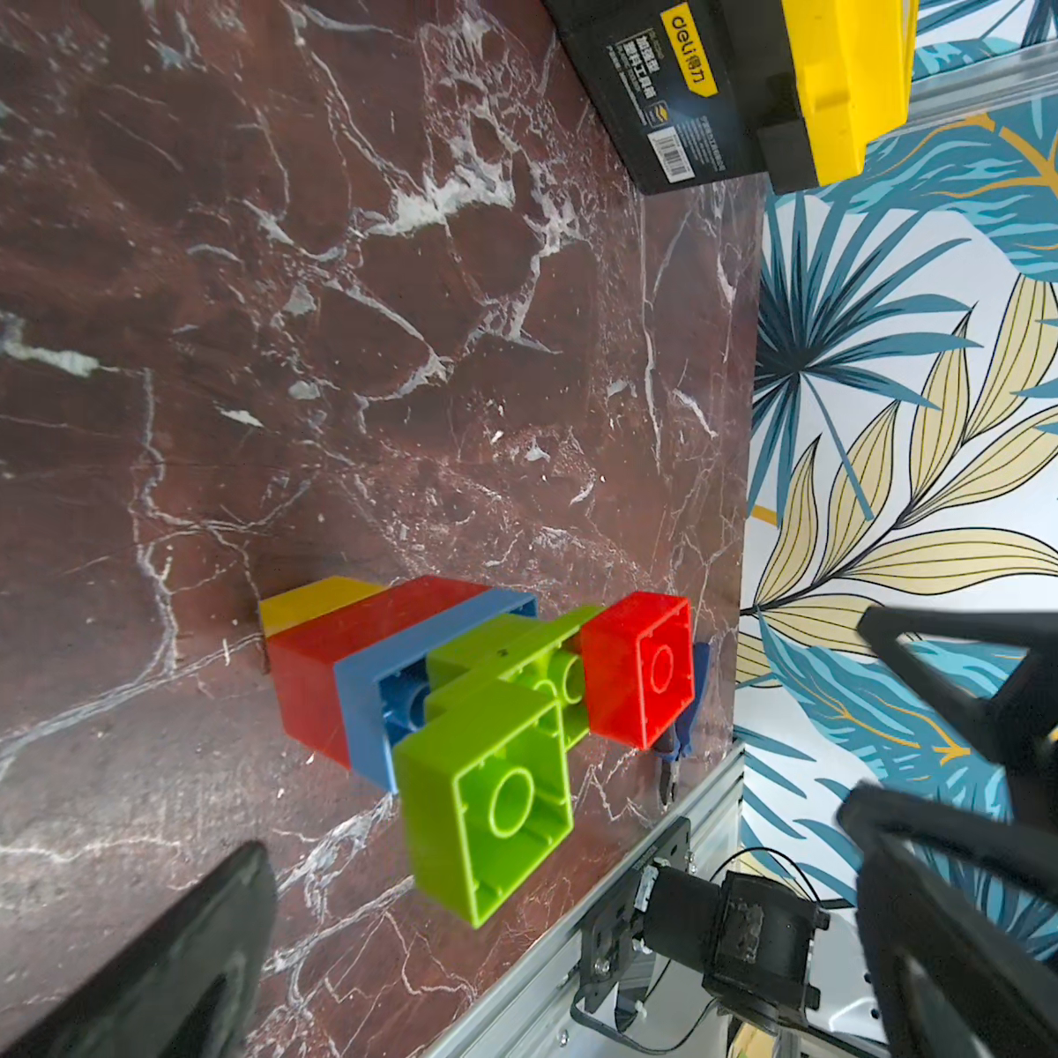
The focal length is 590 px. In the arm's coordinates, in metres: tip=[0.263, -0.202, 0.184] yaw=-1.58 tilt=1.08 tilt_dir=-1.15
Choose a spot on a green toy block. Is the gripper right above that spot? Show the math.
Green toy block: at (454, 696)
Going straight down, the gripper lands at: (426, 808)
Offset right in the image ≈ 0.026 m
Offset up in the image ≈ 0.009 m
Image right, in the arm's axes = (cos(yaw), sin(yaw)) = (cos(-1.58), sin(-1.58)) = (-0.009, -1.000)
Image up, in the arm's axes = (-sin(yaw), cos(yaw)) = (1.000, -0.009)
Move = offset right × image right + offset up × image up = 0.026 × (-0.009, -1.000) + 0.009 × (1.000, -0.009) = (0.009, -0.026) m
Target = tip + move = (0.263, -0.202) + (0.009, -0.026) = (0.272, -0.228) m
Length of the move = √(0.009² + (-0.026)²) = 0.028 m
Lined up (within 0.02 m)? 0.028 ≥ 0.02, so no
